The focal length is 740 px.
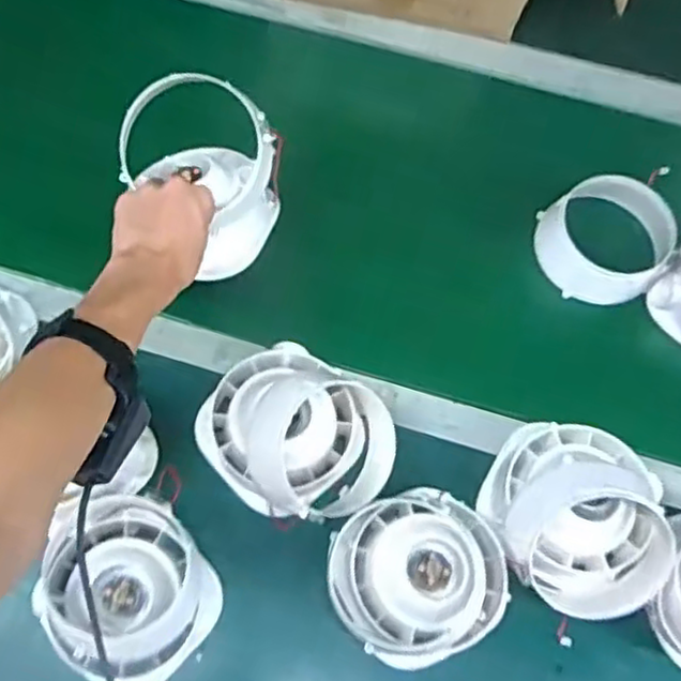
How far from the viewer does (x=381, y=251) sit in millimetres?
834

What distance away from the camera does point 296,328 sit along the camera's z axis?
0.81 meters

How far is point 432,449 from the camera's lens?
2.351 ft

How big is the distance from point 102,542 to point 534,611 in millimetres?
379

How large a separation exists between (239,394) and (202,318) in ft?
0.40

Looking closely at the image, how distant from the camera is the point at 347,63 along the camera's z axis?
94.0 cm

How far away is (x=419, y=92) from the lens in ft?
3.20

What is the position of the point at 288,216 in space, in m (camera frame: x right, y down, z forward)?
(-0.061, -0.127, 0.793)

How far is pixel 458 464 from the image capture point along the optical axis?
713mm

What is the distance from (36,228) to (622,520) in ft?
2.45

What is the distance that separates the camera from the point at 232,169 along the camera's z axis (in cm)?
70.5

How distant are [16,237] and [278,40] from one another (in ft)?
1.33

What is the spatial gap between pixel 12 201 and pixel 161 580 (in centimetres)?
55.3

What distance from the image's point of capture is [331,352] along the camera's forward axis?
0.83m

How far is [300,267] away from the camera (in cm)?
80.4

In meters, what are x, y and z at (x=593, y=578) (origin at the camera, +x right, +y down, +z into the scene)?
(0.208, 0.204, 0.649)

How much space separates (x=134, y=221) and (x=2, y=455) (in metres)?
0.25

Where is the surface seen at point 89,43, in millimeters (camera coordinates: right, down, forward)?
(-310, -358, 893)
